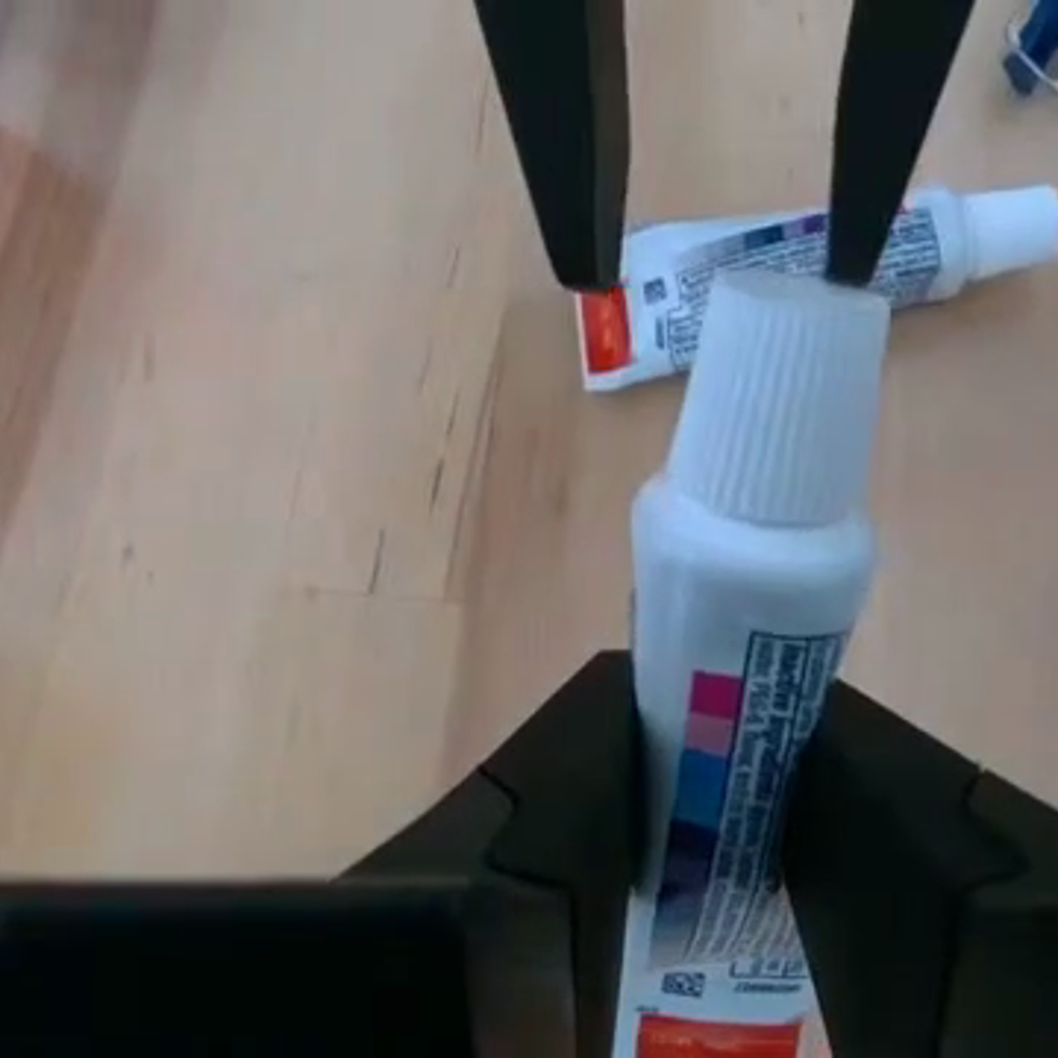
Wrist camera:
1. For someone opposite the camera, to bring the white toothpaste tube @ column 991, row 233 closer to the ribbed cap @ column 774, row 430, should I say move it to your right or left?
Right
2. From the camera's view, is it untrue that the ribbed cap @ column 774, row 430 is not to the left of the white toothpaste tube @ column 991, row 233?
Yes
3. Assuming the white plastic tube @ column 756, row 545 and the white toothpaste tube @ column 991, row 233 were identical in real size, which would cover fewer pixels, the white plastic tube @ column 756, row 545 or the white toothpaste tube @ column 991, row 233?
The white toothpaste tube
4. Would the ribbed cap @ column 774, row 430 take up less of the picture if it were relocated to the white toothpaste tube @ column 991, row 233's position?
Yes
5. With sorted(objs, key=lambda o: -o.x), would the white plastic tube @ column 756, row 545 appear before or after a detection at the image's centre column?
Before
